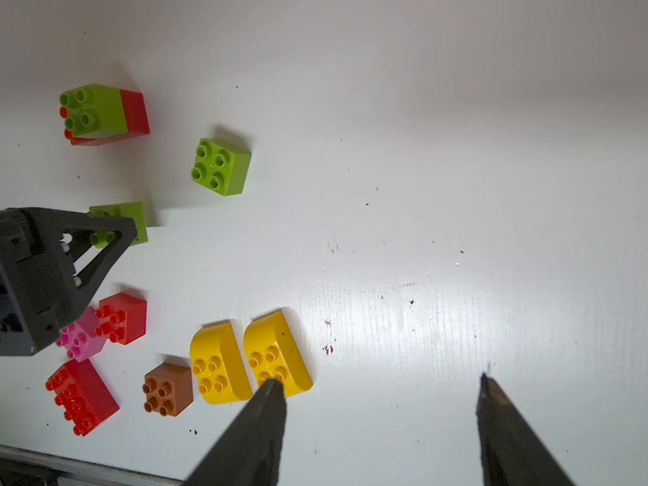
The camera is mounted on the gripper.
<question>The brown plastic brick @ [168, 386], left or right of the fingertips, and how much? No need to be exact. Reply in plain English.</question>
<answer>0.18 meters to the left.</answer>
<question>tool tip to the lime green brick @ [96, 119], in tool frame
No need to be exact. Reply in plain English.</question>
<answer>Head 0.21 meters to the left, 0.04 meters up and 0.18 meters forward.</answer>
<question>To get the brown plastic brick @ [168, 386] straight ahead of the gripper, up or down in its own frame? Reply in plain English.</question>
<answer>To aim directly at the brown plastic brick @ [168, 386], the end effector must shift, in its own frame, down.</answer>
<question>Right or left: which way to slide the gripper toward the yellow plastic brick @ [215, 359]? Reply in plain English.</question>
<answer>My answer: left.</answer>
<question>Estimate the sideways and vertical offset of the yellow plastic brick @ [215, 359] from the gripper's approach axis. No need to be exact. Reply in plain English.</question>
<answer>To line the gripper up with the yellow plastic brick @ [215, 359] in its own frame, it should move 0.13 meters to the left and 0.13 meters down.</answer>
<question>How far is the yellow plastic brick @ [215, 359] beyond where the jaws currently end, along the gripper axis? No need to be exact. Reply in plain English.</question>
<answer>I'd say 0.13 meters.</answer>
